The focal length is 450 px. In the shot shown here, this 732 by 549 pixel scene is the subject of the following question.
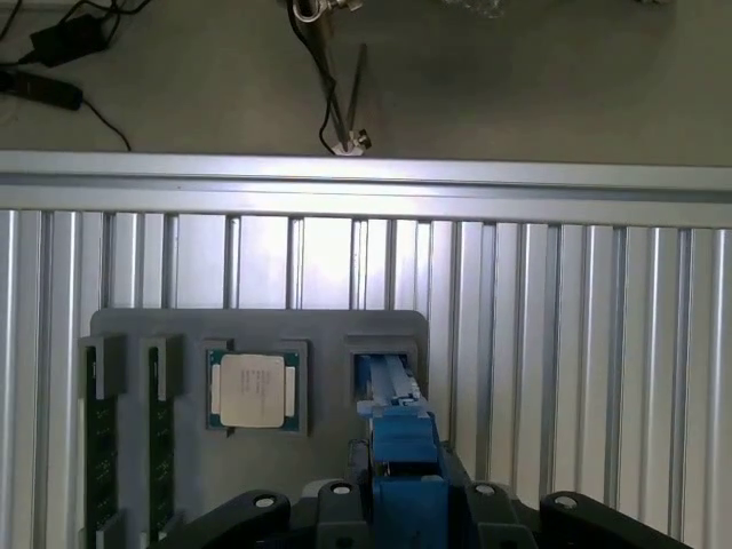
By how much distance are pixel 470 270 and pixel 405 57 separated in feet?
3.400

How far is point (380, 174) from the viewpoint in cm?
27.8

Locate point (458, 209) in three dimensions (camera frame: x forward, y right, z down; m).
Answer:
(0.276, 0.057, -0.043)

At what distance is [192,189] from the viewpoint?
28.1 centimetres

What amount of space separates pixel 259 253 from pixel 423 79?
102.0cm

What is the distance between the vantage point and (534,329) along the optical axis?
0.276 m

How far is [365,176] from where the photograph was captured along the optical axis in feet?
0.913

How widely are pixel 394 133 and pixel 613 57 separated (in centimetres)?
60.0

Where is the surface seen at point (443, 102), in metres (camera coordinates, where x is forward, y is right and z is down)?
(1.142, 0.198, -0.452)

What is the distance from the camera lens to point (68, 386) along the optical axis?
28.0 cm

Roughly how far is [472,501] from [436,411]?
0.609ft

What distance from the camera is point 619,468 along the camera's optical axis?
0.895ft

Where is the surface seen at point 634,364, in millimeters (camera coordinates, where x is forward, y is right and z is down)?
(274, 165, 52)

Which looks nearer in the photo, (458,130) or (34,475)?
(34,475)

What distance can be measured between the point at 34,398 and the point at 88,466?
2.65 inches

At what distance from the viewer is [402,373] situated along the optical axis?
17.3 cm

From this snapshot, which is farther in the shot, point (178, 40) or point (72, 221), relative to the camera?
point (178, 40)

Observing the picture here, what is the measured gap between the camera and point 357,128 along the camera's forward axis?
1.144 meters

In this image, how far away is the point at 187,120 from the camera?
113.6 centimetres

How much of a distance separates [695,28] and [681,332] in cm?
128.2
